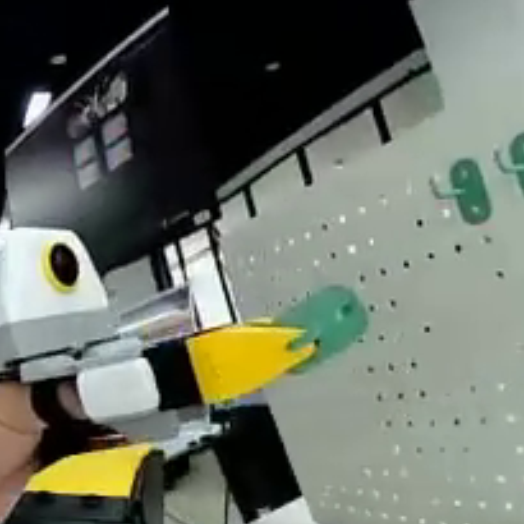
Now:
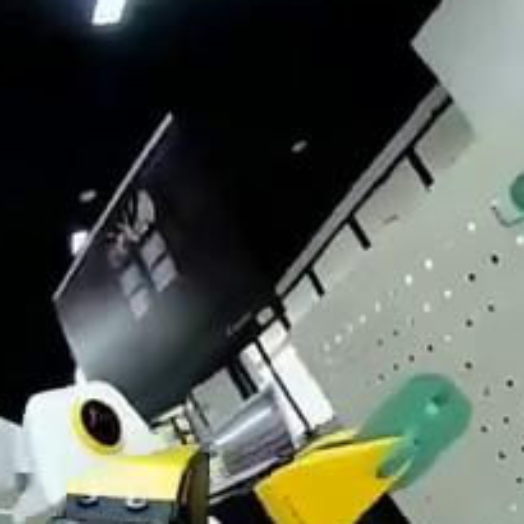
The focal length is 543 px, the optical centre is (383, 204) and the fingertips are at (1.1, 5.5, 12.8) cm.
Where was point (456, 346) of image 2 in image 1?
[366, 289]
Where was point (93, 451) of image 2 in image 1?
[53, 288]
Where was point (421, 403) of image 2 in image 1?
[331, 308]
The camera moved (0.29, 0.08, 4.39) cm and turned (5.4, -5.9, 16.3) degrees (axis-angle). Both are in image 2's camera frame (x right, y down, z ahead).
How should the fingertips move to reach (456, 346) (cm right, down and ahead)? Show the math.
In image 1: (366, 289)
Lens distortion: too large to triangulate
Estimated depth ≈ 38.7 cm
Right of the camera ≈ 5.3 cm
Down from the camera ≈ 10.4 cm
Offset = (right, down, depth) − fingertips = (5.3, 10.4, 38.7) − (1.1, 5.5, 12.8) = (4.2, 4.9, 25.9) cm
Between the fingers? no
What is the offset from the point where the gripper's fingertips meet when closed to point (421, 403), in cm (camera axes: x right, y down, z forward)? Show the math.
In image 1: (331, 308)
Lens distortion: too large to triangulate
Estimated depth ≈ 14.7 cm
Right of the camera ≈ 1.1 cm
Down from the camera ≈ 5.7 cm
Offset = (right, down, depth) − fingertips = (1.1, 5.7, 14.7) − (1.1, 5.5, 12.8) = (0.0, 0.2, 1.9) cm
Between the fingers? no
